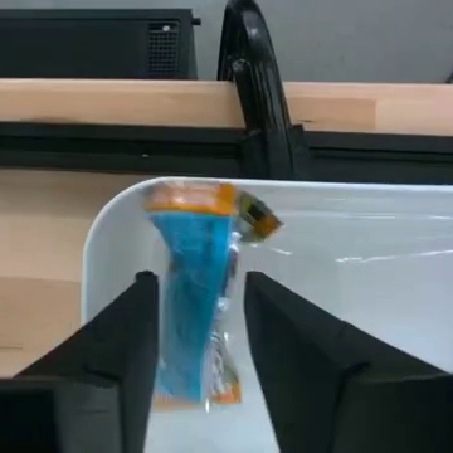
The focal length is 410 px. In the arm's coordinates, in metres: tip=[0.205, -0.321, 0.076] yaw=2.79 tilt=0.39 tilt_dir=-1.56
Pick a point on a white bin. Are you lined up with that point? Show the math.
White bin: pixel (438, 263)
Going straight down, the gripper lands at: (210, 290)
Error right in the image ≈ 0.096 m
Error up in the image ≈ 0.001 m
Image right, in the arm's axes = (cos(yaw), sin(yaw)) = (cos(2.79), sin(2.79)) = (-0.939, 0.344)
Image up, in the arm's axes = (-sin(yaw), cos(yaw)) = (-0.344, -0.939)
Move = error right · image right + error up · image up = 0.096 · (-0.939, 0.344) + 0.001 · (-0.344, -0.939) = (-0.090, 0.032) m
New position = tip + move = (0.205, -0.321) + (-0.090, 0.032) = (0.115, -0.289) m
Distance to move = √((-0.090)² + 0.032²) = 0.096 m
Lined up (within 0.02 m)? 0.096 ≥ 0.02, so no
